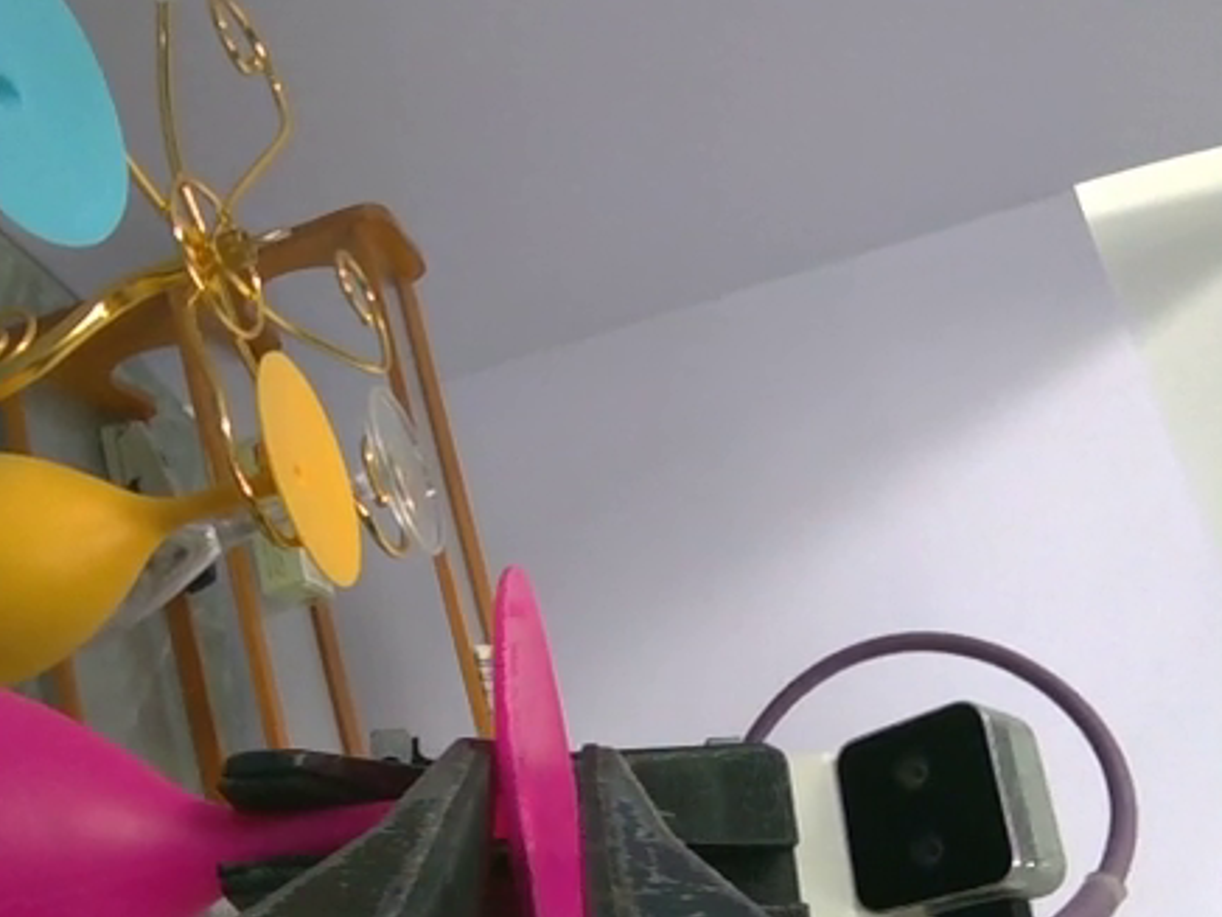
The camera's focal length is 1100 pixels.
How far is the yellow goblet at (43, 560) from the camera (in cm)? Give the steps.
Real size ≈ 6.1 cm
Opposite edges: (14, 456), (70, 651)
Size in the image = sqrt((70 - 14)^2 + (651 - 456)^2) = 203 px
Depth = focal length * real size / size in the image = 1100 * 6.1 / 203 = 33.1 cm
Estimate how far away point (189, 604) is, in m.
0.896
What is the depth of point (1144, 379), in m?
0.979
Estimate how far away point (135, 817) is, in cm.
15.9
